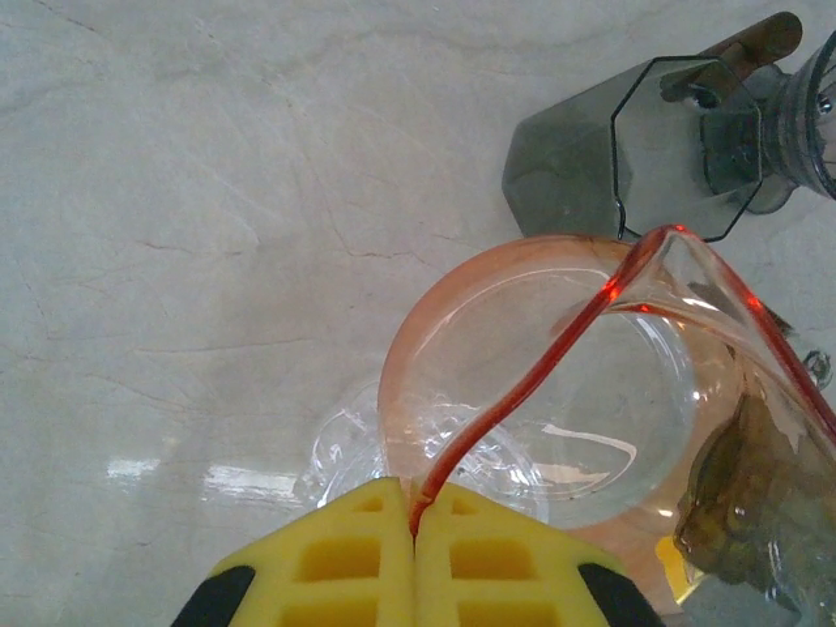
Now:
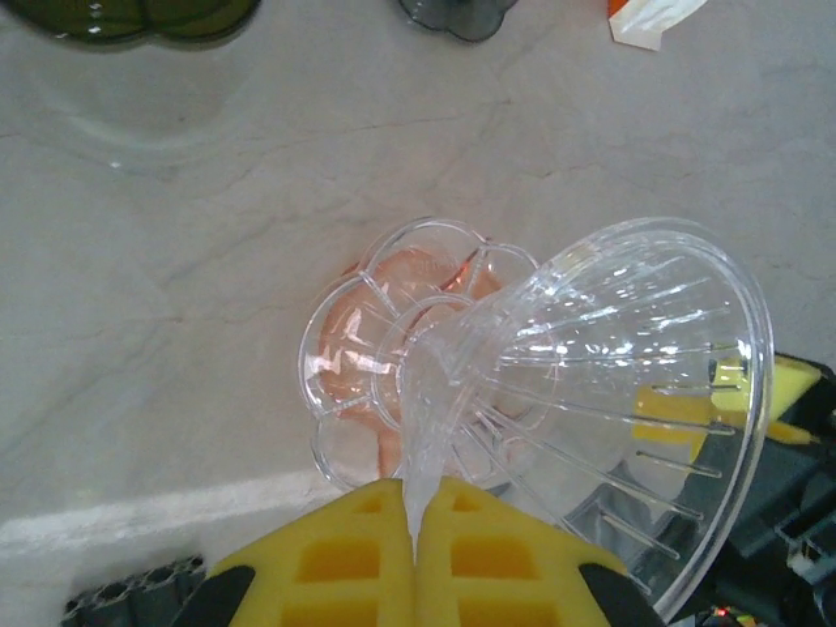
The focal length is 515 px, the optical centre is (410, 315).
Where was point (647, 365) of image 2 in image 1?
out of view
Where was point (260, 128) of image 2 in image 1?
hidden
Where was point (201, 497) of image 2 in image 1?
hidden
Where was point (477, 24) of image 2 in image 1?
[765, 198]
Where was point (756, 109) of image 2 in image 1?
out of view
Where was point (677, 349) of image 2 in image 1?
out of view
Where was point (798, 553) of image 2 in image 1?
out of view
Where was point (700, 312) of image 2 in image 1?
out of view
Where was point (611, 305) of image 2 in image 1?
out of view
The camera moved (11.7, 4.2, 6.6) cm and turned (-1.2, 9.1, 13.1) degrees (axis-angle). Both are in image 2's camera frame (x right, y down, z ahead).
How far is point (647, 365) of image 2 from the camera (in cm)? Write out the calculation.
Match in image 1: out of view, so can't triangulate
Depth by eye ≈ 16.8 cm
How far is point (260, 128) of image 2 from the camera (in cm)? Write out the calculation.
Match in image 1: hidden, so can't triangulate
Depth by eye ≈ 26.3 cm
